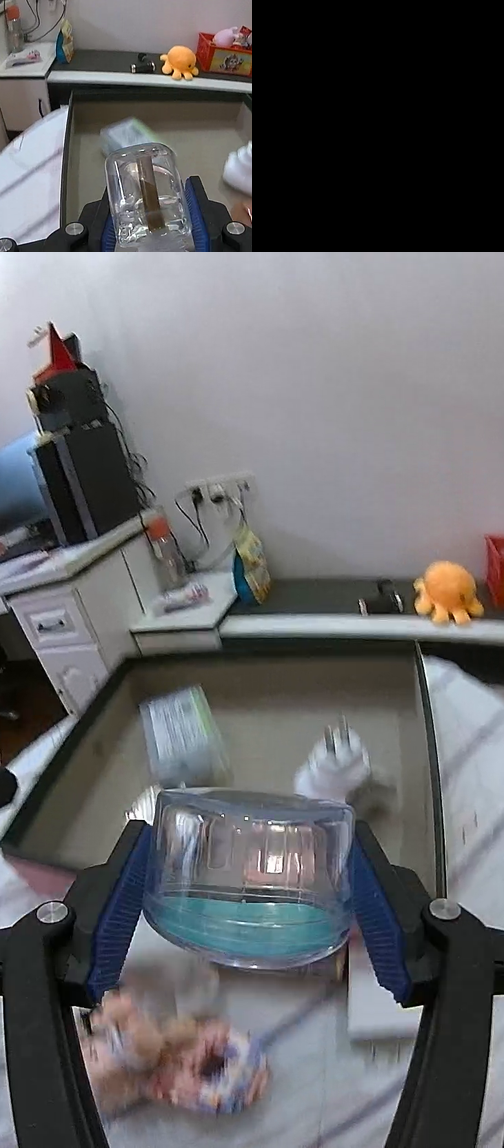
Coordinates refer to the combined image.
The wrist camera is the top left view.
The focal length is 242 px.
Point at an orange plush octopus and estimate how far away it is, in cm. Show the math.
Location: (179, 60)
Edge pixels: (161, 66), (196, 60)
Span in pixels = sqrt((196 - 161)^2 + (66 - 60)^2) = 36 px
Physical span ≈ 17.6 cm
Depth = focal length * physical span / span in pixels = 242 * 17.6 / 36 = 118.3 cm
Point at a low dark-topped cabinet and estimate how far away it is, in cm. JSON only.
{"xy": [158, 78], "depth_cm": 114.6}
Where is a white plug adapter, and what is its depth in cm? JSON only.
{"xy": [243, 173], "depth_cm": 26.9}
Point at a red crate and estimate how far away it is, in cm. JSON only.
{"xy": [227, 56], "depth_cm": 123.5}
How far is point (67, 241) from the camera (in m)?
0.07
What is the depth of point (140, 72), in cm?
115.5
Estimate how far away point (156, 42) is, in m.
1.37
